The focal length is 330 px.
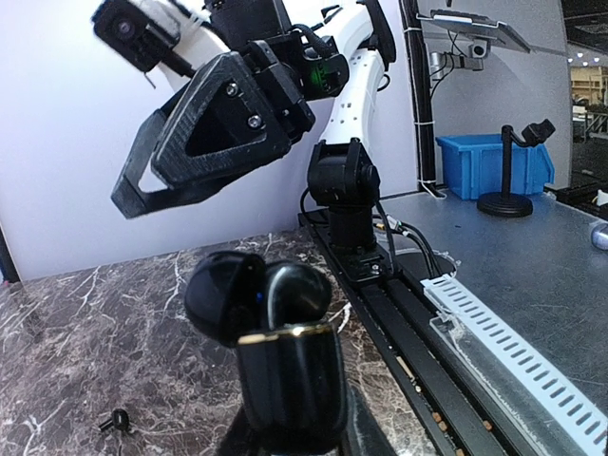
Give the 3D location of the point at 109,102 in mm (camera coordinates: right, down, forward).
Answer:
(-364, -248, 530)

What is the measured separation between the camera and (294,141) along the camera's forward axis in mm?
192

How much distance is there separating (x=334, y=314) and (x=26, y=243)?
28.48 inches

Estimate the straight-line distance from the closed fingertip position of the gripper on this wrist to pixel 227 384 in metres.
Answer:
0.195

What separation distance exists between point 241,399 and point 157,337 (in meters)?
0.145

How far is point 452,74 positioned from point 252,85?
876 mm

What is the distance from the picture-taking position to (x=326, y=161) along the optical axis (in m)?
0.401

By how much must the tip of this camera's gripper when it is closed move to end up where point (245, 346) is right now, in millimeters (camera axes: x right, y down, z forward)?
(-12, -32, -35)

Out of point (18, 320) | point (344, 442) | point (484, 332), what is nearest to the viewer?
point (344, 442)

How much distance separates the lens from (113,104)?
533 mm

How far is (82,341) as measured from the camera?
0.328 meters

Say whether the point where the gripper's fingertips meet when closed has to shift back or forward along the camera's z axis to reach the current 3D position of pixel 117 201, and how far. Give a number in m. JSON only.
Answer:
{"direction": "forward", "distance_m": 0.044}

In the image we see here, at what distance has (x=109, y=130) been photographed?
21.57 inches

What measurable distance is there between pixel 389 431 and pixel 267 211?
507 mm

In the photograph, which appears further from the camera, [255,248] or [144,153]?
[255,248]

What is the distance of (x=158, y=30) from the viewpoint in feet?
0.490

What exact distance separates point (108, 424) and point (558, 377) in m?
0.373

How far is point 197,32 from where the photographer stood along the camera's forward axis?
17.0 cm

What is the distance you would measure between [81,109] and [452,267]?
2.307ft

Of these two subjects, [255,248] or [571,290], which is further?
[255,248]

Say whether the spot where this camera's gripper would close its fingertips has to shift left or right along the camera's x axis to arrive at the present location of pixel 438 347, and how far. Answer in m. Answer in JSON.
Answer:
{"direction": "right", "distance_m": 0.124}

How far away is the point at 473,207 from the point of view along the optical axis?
553 millimetres

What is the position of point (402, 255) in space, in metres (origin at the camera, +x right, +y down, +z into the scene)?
(0.145, 0.035, 0.433)

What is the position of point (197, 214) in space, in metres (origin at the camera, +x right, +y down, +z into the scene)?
(-0.198, -0.030, 0.630)

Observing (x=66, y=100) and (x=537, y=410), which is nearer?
(x=537, y=410)

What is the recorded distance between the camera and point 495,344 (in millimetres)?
241

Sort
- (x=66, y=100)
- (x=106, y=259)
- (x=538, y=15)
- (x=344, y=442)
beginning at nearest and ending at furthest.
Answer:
(x=344, y=442) < (x=66, y=100) < (x=106, y=259) < (x=538, y=15)
